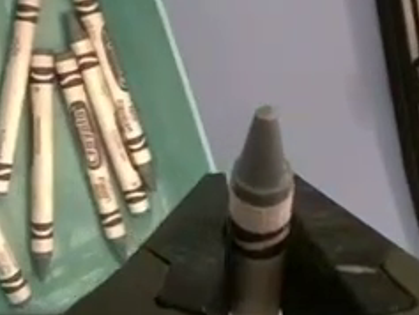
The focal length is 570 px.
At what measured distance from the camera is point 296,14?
0.301 m

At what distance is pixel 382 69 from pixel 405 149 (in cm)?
5.1

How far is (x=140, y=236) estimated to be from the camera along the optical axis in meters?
0.256

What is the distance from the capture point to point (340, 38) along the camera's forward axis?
0.319 meters

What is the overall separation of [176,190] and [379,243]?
0.181 metres

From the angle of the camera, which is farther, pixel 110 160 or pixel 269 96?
pixel 269 96

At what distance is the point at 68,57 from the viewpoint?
227mm

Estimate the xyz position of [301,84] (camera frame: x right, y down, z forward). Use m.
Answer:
(0.049, -0.039, 0.306)

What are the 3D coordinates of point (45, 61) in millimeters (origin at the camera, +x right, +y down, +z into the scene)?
(-64, -37, 221)

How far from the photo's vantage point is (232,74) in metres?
0.282

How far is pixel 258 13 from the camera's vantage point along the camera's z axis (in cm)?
28.8

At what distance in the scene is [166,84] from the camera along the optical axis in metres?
0.230

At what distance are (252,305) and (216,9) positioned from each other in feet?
0.669

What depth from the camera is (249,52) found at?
11.30 inches

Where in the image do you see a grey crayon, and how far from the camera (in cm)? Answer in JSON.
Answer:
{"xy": [255, 237], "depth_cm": 8.6}

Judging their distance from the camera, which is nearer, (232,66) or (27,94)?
(27,94)

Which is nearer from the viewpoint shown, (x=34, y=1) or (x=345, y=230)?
(x=345, y=230)

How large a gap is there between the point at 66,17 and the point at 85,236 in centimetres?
9.1
